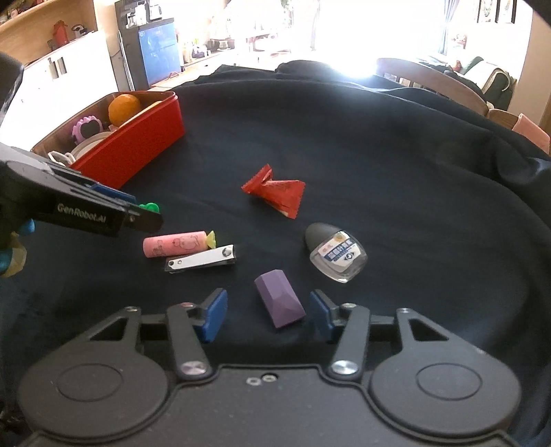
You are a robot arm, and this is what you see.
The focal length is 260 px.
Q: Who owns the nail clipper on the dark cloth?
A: The photo can't show that.
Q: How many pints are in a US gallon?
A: Eight pints
Q: What depth would a depth sensor at the camera report for the pink tube at pixel x=177, y=243? [centimeters] Format: JSON
A: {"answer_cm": 19.3}
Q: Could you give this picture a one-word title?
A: Tabletop
Q: Compute the depth of the nail clipper at pixel x=201, y=259 in camera coordinates. [centimeters] Format: JSON
A: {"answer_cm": 18.7}
Q: The red wrapper at pixel x=275, y=191 is how far from the nail clipper at pixel x=201, y=259? [centimeters] Format: JSON
A: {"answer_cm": 8.7}
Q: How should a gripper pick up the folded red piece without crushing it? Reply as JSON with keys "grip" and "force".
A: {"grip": "pinch it gently across a narrow part", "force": "light"}
